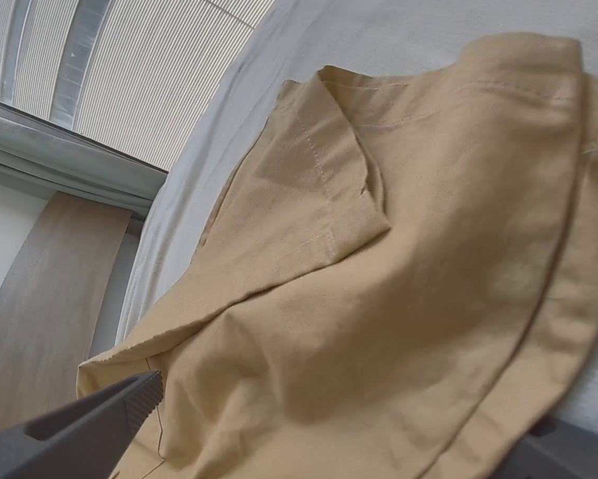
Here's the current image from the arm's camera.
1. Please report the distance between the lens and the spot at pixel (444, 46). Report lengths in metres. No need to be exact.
0.10
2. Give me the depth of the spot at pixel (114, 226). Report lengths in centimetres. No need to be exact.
108
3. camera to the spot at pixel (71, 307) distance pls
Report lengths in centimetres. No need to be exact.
78
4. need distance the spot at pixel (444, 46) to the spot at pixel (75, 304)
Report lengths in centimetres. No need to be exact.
116
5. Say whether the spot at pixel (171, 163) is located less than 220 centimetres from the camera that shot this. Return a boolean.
true
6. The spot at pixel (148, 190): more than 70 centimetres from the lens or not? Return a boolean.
true
